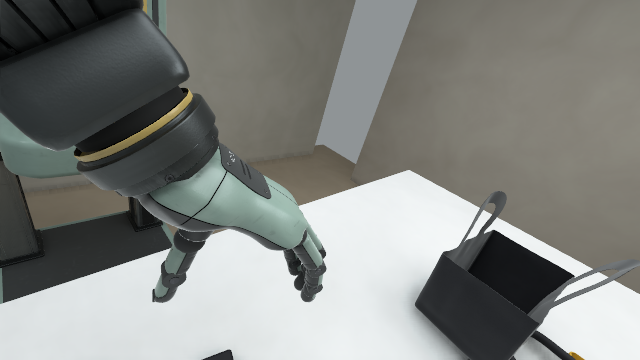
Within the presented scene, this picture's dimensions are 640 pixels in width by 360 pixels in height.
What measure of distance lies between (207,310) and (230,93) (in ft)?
5.923

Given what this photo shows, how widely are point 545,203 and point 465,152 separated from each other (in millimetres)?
567

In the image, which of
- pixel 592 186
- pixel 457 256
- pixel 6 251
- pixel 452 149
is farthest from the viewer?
pixel 452 149

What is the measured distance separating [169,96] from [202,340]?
1.127ft

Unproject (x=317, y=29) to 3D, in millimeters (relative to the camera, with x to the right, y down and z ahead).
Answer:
(-21, -1273, 2143)

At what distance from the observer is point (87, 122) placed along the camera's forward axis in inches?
3.65

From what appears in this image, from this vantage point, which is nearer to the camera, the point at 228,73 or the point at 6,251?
the point at 6,251

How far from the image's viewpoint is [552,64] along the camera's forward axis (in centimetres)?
148.6

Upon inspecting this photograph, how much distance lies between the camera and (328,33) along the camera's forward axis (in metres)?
2.245

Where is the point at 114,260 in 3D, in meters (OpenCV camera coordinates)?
(-0.721, 0.282, 0.888)

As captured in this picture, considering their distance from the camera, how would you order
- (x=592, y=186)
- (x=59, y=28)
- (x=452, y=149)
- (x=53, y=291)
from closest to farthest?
1. (x=59, y=28)
2. (x=53, y=291)
3. (x=592, y=186)
4. (x=452, y=149)

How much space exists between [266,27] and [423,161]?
1582mm

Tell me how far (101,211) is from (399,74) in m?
2.249

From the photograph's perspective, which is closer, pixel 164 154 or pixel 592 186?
pixel 164 154

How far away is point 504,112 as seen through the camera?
1675 millimetres

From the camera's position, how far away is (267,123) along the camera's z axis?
2.272 meters

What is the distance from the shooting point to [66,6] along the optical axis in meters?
0.085

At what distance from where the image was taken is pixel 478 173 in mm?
1835

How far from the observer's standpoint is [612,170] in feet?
4.586

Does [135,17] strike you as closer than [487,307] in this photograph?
Yes

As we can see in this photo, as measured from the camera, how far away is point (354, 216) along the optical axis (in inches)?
27.35

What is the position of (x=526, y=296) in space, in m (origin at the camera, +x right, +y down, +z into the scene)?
(0.426, 0.240, 0.522)

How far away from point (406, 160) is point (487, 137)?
60.9 cm
